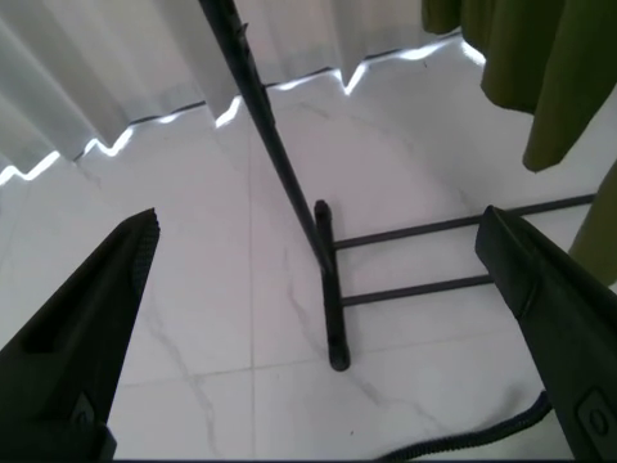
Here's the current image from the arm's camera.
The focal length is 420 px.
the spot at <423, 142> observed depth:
106 centimetres
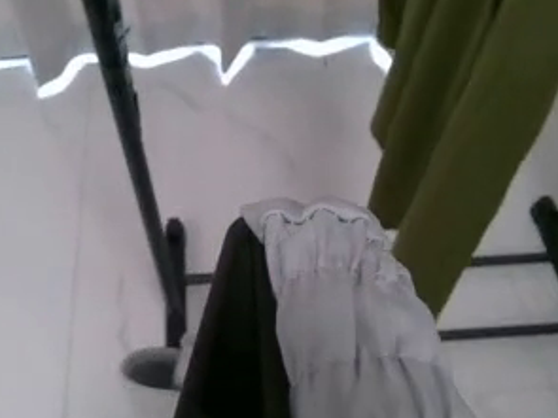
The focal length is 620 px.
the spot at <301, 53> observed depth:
144 centimetres
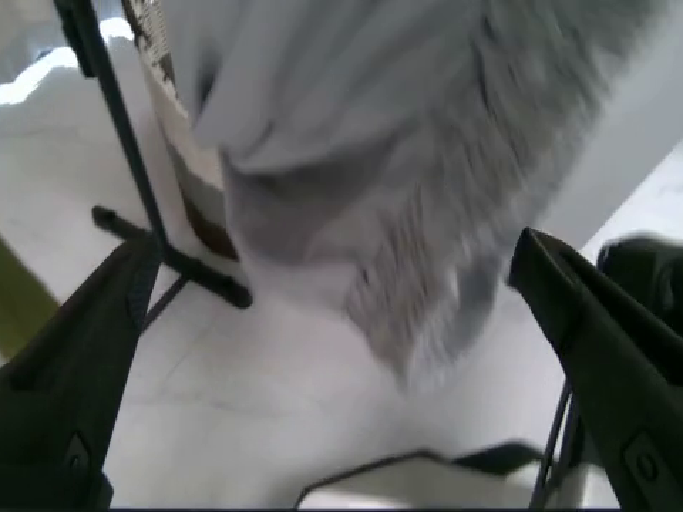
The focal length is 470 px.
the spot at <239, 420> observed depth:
76 centimetres
